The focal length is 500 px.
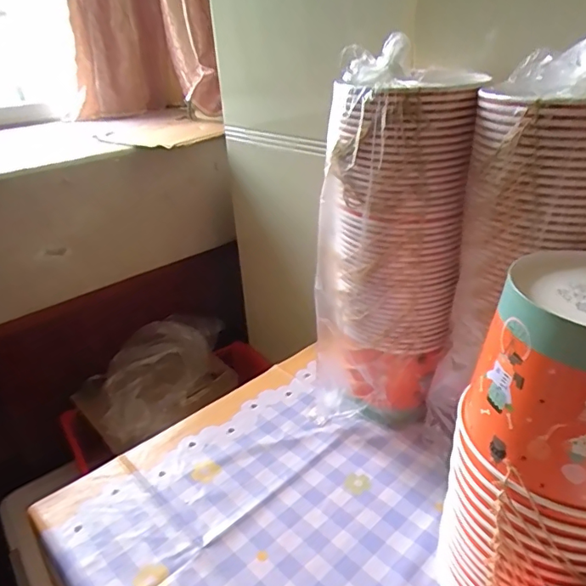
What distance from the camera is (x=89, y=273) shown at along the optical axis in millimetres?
1092

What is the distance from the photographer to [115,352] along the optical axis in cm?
106.0

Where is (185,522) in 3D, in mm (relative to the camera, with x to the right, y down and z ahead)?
(-123, 262, 568)

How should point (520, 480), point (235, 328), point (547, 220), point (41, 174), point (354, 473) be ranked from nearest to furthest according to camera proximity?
point (520, 480) → point (547, 220) → point (354, 473) → point (41, 174) → point (235, 328)

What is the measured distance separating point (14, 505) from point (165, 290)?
53.4 centimetres

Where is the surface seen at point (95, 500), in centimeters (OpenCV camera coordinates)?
(-23.5, 24.7, 59.1)

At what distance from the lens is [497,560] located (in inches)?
15.40

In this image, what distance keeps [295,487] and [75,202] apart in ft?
2.35

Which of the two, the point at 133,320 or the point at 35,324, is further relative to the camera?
the point at 133,320

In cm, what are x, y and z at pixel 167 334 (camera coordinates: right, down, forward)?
(-26.3, 8.6, 104.4)

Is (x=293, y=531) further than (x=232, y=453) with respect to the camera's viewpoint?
No

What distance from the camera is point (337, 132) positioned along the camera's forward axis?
559 mm

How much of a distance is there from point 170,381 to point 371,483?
1.862ft

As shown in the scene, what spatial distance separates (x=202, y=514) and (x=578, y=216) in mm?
499

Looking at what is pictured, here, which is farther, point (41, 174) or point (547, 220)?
point (41, 174)

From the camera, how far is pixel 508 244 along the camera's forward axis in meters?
0.46

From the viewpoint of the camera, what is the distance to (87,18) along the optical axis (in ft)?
5.99

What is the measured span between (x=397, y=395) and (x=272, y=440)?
0.593 ft

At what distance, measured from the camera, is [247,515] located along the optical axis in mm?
571

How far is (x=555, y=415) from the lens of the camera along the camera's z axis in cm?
33.2

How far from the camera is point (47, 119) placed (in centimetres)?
129.4

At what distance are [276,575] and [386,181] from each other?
0.43 metres

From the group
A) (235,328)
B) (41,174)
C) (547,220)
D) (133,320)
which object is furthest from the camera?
(235,328)
